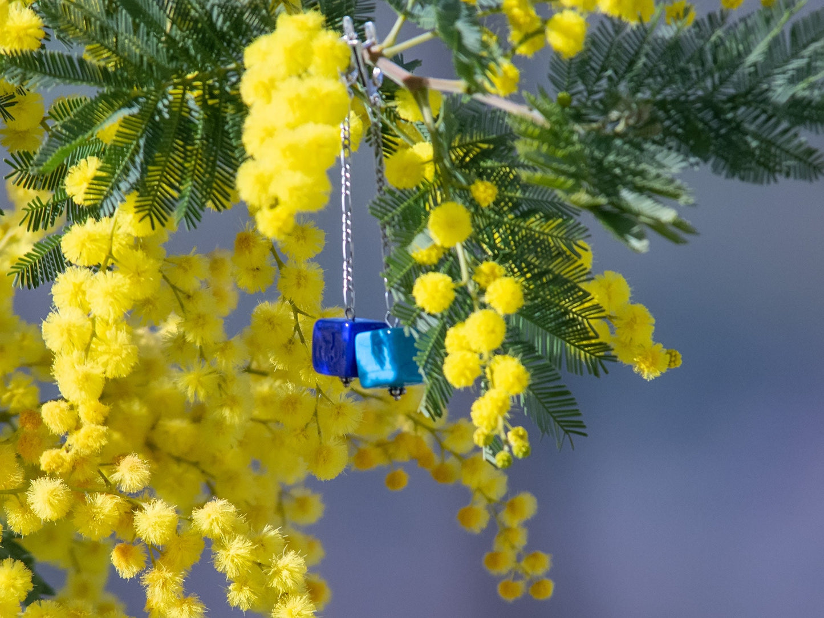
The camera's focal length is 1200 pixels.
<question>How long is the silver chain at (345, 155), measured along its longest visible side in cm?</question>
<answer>Approximately 5.7cm.</answer>
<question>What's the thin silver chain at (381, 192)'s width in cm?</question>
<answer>Approximately 0.2cm.</answer>
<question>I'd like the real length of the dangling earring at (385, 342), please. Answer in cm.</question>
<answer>Approximately 7.1cm.</answer>
